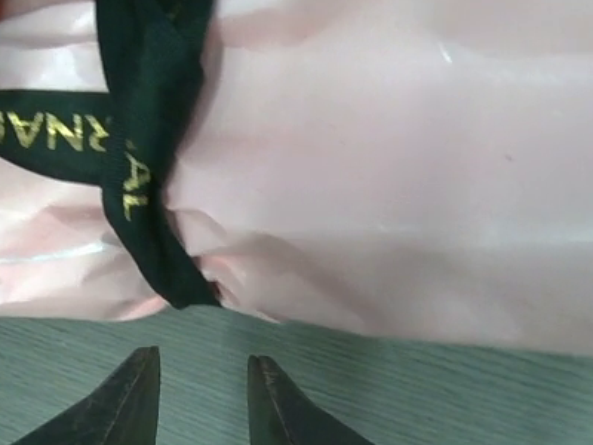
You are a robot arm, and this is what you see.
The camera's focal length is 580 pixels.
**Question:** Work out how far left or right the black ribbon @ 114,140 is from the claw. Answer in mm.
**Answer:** left: 21 mm

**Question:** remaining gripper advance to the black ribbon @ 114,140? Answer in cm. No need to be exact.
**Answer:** 4 cm

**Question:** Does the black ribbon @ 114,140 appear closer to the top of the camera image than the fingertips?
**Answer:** yes

